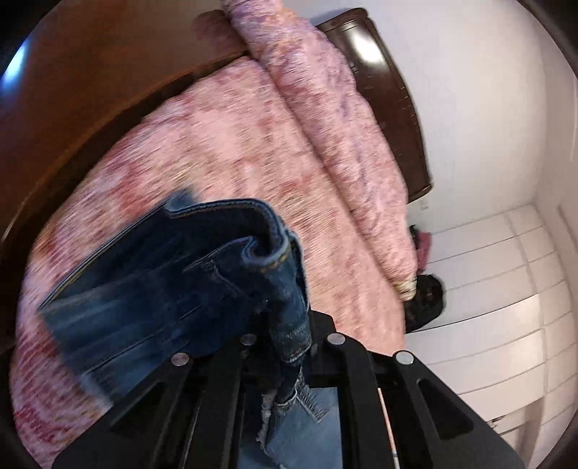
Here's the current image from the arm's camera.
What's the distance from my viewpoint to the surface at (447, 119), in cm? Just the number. 131.8
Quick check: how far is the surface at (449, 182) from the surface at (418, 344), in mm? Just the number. 1760
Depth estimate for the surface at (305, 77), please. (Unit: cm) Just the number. 42.7
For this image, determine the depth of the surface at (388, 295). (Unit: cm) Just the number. 100.5
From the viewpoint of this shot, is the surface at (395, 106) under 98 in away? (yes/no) Yes.
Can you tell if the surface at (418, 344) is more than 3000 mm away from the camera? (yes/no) No.
